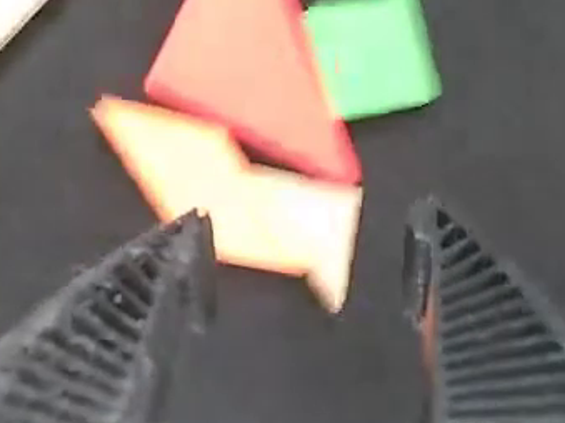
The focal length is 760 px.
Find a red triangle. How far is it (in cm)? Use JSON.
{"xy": [235, 64], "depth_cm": 21.5}
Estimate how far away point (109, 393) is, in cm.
9.1
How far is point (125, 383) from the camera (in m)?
0.09
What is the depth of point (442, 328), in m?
0.10
